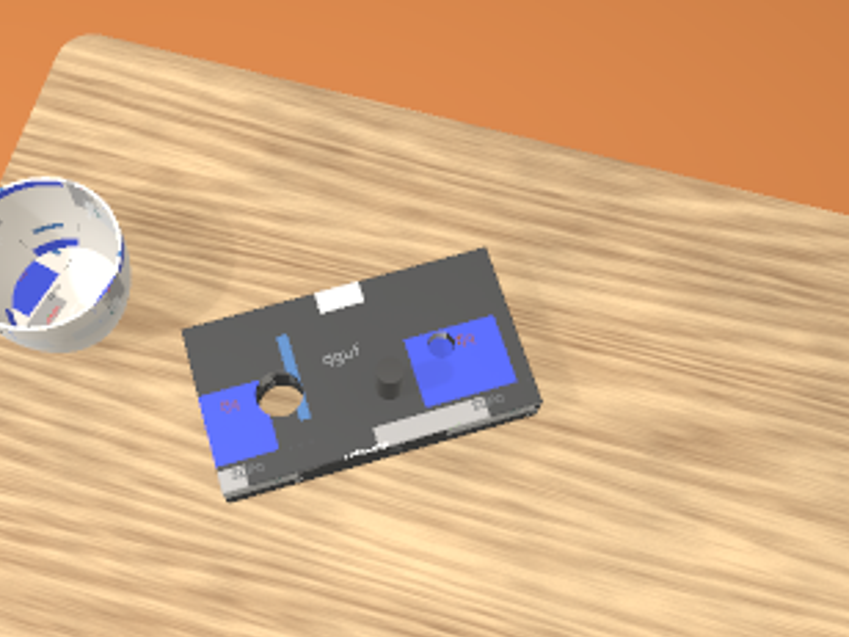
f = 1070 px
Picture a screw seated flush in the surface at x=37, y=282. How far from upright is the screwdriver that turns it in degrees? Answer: 1
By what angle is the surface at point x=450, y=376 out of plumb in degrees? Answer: 90
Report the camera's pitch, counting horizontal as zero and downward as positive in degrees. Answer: 68
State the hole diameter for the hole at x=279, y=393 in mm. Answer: 18
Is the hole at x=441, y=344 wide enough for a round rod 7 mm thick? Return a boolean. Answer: True
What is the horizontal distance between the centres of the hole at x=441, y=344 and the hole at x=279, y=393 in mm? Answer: 65
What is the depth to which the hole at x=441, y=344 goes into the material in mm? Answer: 7
